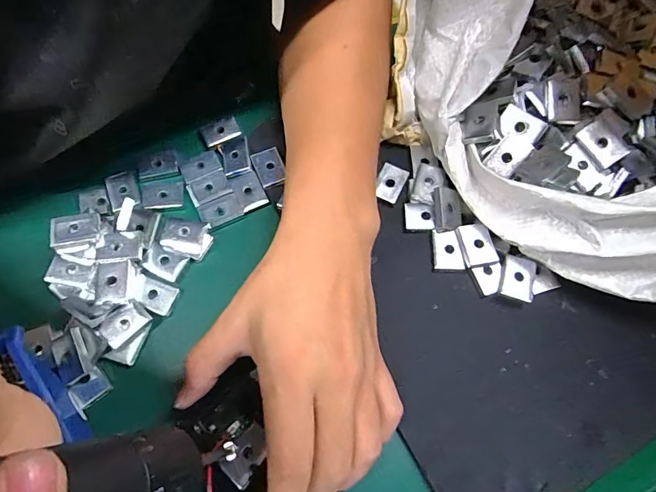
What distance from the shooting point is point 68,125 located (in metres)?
0.233

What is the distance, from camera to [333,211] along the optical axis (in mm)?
234

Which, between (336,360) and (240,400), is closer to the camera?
(336,360)

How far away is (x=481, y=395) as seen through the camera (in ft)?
0.833

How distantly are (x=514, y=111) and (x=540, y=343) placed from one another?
5.78 inches

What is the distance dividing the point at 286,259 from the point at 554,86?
0.203 m

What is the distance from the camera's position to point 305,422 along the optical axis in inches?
7.71

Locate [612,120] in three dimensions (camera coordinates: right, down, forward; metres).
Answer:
(0.178, -0.079, 0.269)

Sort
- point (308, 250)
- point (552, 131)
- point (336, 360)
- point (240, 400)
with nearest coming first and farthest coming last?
point (336, 360)
point (308, 250)
point (240, 400)
point (552, 131)

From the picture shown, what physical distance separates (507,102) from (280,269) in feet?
0.603

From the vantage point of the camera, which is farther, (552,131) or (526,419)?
(552,131)

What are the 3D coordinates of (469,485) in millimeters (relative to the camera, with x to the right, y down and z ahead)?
(77, 130, 234)

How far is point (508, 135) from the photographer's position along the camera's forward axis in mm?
275

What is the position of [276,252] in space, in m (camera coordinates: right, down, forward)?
(-0.028, 0.003, 0.233)

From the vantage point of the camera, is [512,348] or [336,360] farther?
[512,348]

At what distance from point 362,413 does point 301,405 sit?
36 mm

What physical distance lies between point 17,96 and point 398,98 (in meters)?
0.223

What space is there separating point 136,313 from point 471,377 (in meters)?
0.208

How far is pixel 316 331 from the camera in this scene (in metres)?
0.205

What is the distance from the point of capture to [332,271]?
0.735 ft

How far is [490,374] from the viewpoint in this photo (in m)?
0.259

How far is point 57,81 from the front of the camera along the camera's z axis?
0.695 feet

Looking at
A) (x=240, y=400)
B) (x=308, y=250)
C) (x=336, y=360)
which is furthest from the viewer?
(x=240, y=400)
